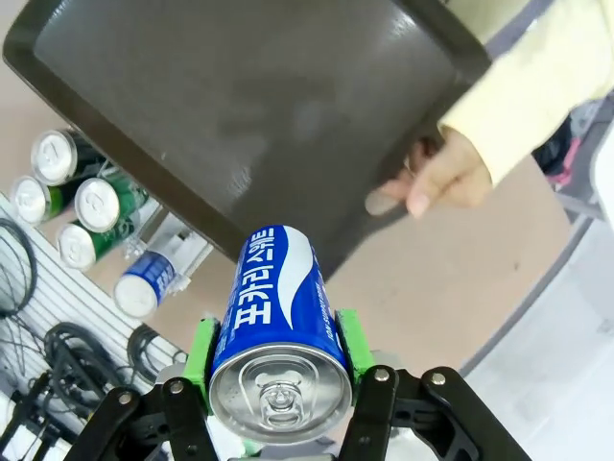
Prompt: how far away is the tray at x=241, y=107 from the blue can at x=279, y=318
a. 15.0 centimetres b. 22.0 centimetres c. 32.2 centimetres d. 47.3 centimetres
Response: b

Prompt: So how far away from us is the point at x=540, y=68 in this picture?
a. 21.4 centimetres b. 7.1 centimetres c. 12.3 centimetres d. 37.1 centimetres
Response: a

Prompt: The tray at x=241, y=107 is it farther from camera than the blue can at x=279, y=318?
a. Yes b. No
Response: a

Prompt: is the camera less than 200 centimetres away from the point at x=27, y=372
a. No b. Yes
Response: b

